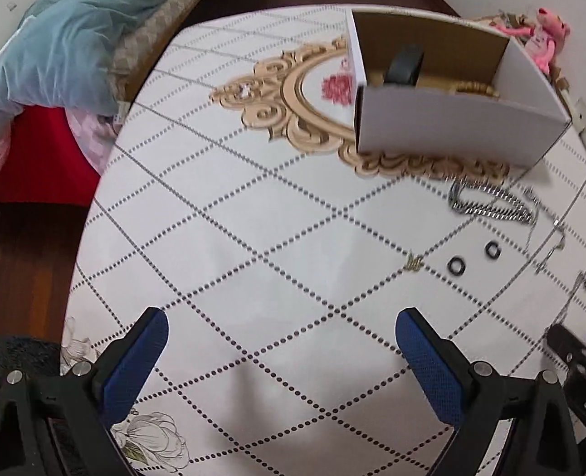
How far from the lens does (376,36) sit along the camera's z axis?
206 mm

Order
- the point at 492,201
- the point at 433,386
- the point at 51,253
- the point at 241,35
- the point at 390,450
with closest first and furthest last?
the point at 433,386, the point at 390,450, the point at 492,201, the point at 241,35, the point at 51,253

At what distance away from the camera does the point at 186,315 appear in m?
0.184

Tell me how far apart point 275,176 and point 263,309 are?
101 millimetres

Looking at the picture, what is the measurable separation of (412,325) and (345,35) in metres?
0.338

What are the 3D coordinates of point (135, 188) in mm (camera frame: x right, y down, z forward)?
(-147, -46, 229)

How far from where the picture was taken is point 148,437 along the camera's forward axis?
152 mm

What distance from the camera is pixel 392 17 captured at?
18.3cm

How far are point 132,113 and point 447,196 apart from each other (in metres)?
0.346

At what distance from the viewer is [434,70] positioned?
229 millimetres

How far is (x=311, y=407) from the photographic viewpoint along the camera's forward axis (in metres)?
0.154

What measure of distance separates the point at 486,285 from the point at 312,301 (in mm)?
128

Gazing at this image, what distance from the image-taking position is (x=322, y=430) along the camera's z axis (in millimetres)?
147

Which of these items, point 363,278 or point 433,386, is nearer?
point 433,386

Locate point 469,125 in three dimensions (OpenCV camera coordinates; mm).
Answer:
(129, -79, 159)

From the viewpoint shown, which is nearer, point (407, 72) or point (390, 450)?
point (390, 450)

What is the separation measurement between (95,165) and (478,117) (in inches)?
22.54

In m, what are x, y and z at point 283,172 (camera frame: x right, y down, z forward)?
(-0.007, -0.051, 0.214)

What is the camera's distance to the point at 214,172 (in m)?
0.223

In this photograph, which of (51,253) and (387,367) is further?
(51,253)

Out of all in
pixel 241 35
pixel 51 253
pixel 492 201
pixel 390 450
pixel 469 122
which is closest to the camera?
pixel 390 450

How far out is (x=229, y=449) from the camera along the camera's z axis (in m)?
0.147

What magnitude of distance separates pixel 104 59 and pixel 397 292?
49.6 centimetres
